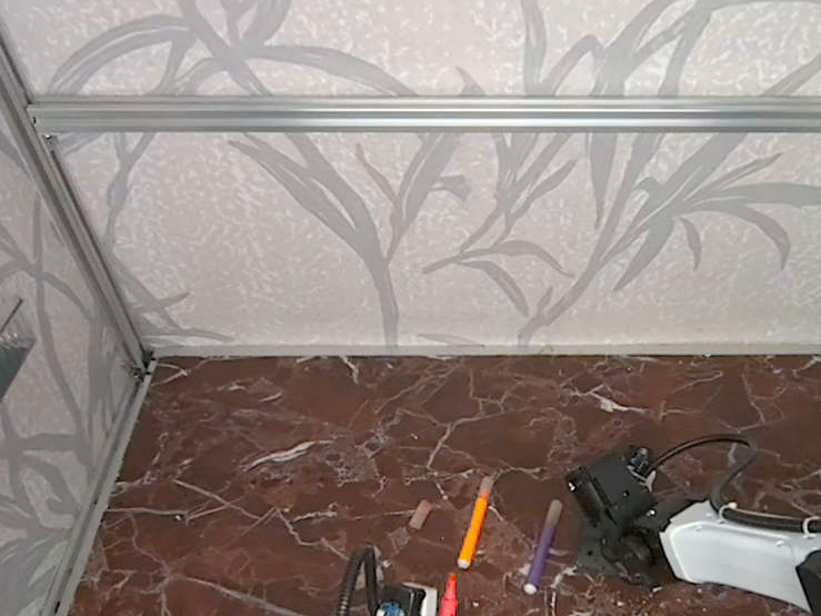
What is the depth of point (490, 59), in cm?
94.2
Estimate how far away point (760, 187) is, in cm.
107.2
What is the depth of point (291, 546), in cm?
102.8
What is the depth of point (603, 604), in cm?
97.3
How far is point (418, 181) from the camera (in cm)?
105.9
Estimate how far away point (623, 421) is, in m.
1.157
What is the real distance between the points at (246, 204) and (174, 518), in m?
0.423
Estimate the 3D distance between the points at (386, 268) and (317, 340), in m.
0.183
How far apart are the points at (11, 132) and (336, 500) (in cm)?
58.0
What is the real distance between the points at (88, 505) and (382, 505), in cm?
41.5
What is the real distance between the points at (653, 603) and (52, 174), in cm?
89.8
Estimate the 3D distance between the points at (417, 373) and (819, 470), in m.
0.583
